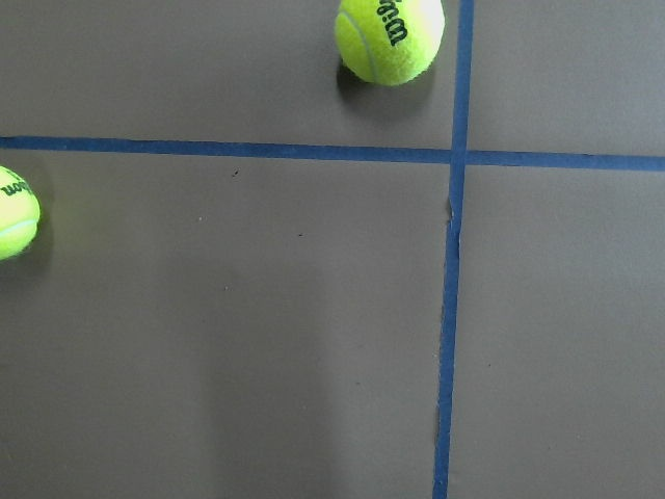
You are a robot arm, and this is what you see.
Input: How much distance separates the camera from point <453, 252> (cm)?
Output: 34.1 centimetres, roughly.
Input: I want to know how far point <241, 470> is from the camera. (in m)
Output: Its depth is about 0.357 metres.
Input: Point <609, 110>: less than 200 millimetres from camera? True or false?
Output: False
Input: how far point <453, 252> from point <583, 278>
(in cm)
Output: About 9.2 centimetres, straight-line.
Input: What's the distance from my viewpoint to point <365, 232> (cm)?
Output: Maybe 34.5 centimetres.
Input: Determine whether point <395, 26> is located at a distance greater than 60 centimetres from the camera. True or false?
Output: False
